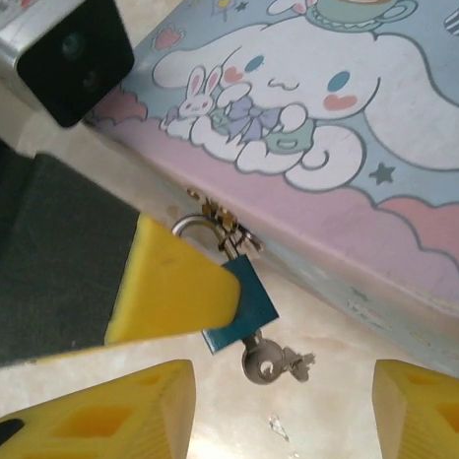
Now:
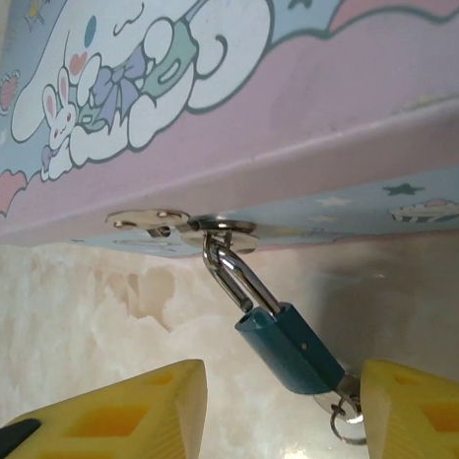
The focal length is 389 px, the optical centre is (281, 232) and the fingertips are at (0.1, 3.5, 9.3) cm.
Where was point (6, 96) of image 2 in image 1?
[164, 39]
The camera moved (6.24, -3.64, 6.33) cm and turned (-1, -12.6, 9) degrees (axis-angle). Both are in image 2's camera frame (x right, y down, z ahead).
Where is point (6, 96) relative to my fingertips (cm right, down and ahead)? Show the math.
Same point in image 1: (164, 39)
Lens distortion: small
Corrected for the turn = (164, 39) rotated by (1, 12.6, -9) degrees = (224, 53)
Parallax in x = 224 - 6 = 218 px
Pixels from centre = 224 - 281 = -57 px
Depth = (focal length × move right - pixels from centre × move ahead) / parallax = (389 × 6.24 - (-57) × 6.33) / 218 = (2427.36 - (-360.81)) / 218 = 2788.17 / 218 = 12.8 cm
Right of the camera ≈ -9.2 cm
Down from the camera ≈ -4.6 cm
From the fingertips = (right, down, depth) - fingertips = (-9.2, -4.6, 12.8) - (0.1, 3.5, 9.3) = (-9.3, -8.1, 3.5) cm
Between the fingers? no
